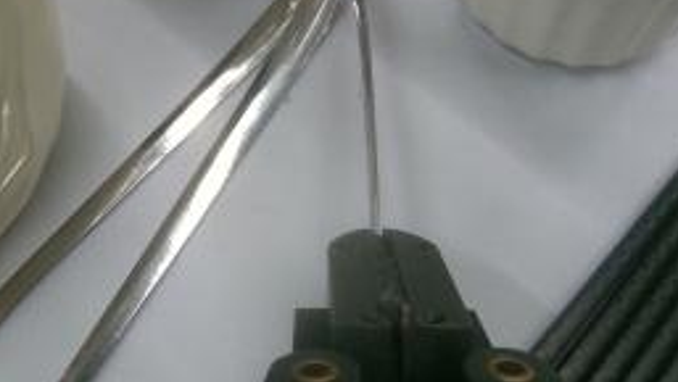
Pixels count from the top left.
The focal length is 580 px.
depth of pixel column 30, row 299 (centimeters) = 12.5
the thin metal utensil seen at column 365, row 90 distance from pixel column 180, row 40 (centimeters) = 5.2
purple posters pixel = Not visible
depth of pixel column 43, row 267 (centimeters) = 12.8
